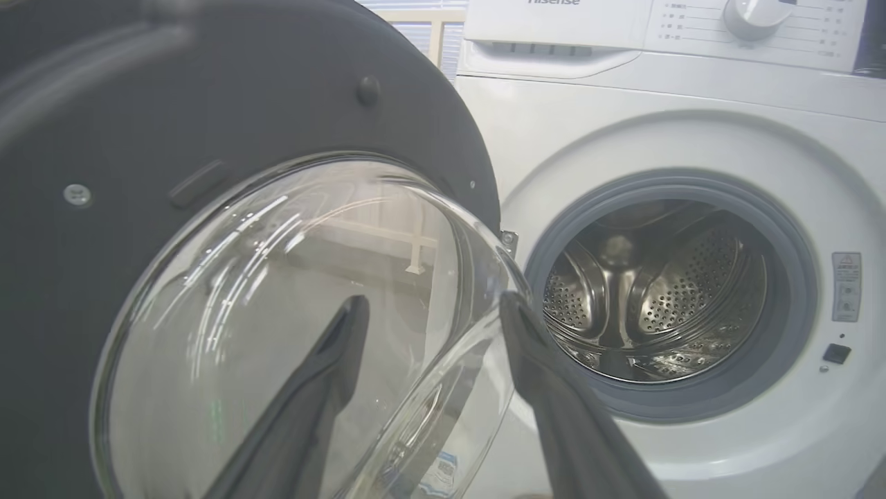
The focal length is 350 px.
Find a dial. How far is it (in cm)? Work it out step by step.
Pixel: (755, 21)
Edge pixels: (724, 20), (784, 20)
Apparent size = 784 − 724 = 60 px
Physical size ≈ 5.3 cm
Distance from the camera = focal length × physical size / apparent size = 350 × 5.3 / 60 = 30.9 cm
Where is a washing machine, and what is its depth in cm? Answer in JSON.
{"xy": [681, 116], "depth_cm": 33.7}
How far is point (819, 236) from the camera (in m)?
0.330
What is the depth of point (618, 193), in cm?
37.7
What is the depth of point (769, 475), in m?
0.388
